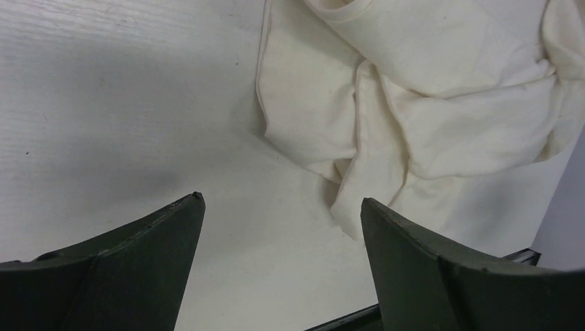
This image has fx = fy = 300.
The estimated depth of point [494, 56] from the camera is 12.5 inches.
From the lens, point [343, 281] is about 12.2 inches away.
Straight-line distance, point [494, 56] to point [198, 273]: 14.3 inches.
